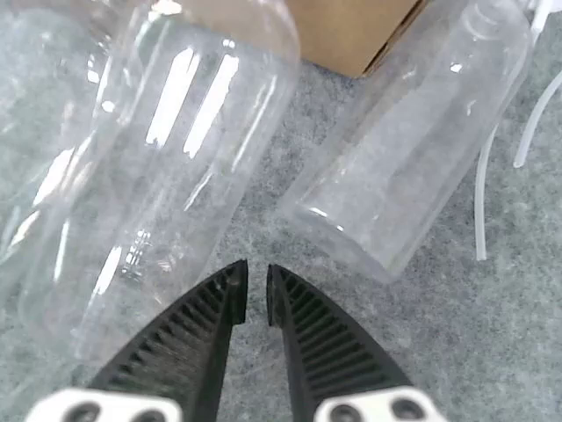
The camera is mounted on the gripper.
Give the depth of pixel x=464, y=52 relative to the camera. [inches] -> Maybe 6.0 in.
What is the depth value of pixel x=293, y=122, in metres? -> The camera is 0.198 m from pixel x=293, y=122.
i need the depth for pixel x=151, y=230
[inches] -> Roughly 7.3 in from the viewpoint.
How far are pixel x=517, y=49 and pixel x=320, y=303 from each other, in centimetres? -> Around 12.8 cm, point to point.
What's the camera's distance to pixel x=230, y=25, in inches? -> 7.7 in from the camera.
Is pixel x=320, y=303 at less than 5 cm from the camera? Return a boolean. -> false
